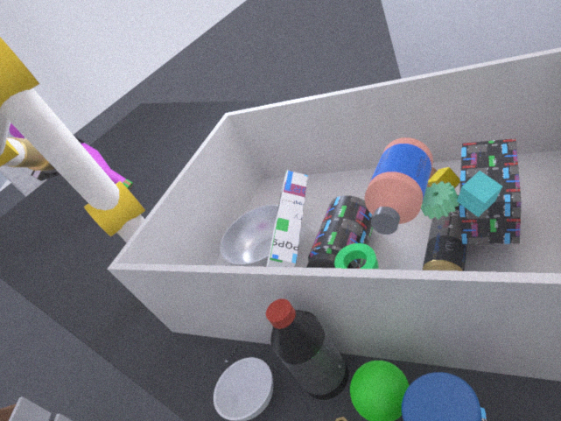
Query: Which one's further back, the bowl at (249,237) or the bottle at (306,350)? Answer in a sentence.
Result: When the bowl at (249,237) and the bottle at (306,350) are compared by camera distance, the farther is the bowl.
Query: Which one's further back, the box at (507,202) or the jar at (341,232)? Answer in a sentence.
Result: When the box at (507,202) and the jar at (341,232) are compared by camera distance, the farther is the jar.
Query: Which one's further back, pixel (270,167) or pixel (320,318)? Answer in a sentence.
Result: When pixel (270,167) and pixel (320,318) are compared by camera distance, the farther is pixel (270,167).
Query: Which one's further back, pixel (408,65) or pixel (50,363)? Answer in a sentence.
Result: When pixel (408,65) and pixel (50,363) are compared by camera distance, the farther is pixel (50,363).
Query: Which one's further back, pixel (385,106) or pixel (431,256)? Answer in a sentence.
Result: When pixel (385,106) and pixel (431,256) are compared by camera distance, the farther is pixel (385,106).
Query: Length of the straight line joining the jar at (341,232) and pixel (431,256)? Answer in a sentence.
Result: In the real scene, the jar at (341,232) and pixel (431,256) are separated by 0.132 m, point to point.
